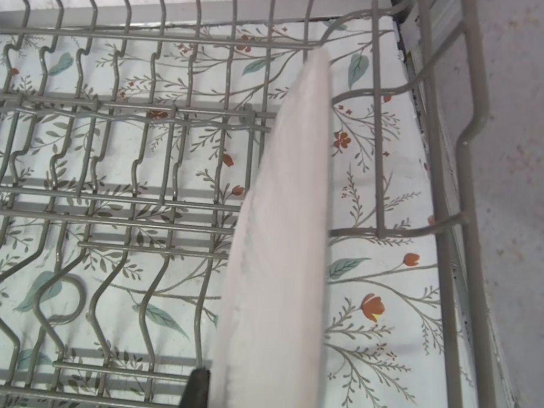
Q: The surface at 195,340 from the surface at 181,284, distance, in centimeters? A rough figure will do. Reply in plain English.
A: The surface at 195,340 and the surface at 181,284 are 3 cm apart.
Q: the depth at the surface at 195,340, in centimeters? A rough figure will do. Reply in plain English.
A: Along the camera's viewing axis, the surface at 195,340 is 20 cm out.
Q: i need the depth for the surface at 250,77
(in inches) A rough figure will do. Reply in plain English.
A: The estimated depth of the surface at 250,77 from the camera is 10 in.
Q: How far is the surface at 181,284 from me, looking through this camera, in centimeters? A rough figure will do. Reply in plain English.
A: The distance from the camera to the surface at 181,284 is 21 cm.
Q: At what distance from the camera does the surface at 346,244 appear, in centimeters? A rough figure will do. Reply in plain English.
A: Along the camera's viewing axis, the surface at 346,244 is 23 cm out.
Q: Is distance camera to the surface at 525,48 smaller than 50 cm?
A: yes
